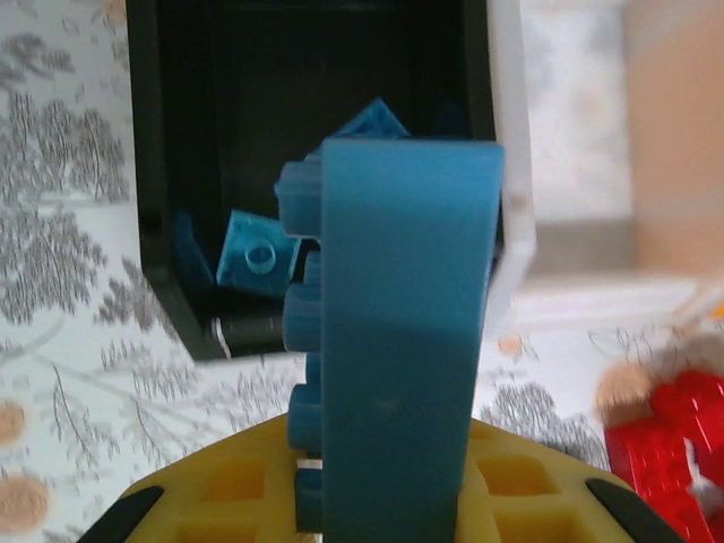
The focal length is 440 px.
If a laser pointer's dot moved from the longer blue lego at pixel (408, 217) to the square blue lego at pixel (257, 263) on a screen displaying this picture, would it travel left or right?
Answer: left
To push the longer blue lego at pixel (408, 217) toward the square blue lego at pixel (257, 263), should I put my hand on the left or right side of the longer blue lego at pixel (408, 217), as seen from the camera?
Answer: right
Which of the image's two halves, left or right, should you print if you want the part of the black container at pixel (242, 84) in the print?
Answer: left
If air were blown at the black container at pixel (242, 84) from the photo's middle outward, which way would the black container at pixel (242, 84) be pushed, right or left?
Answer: left
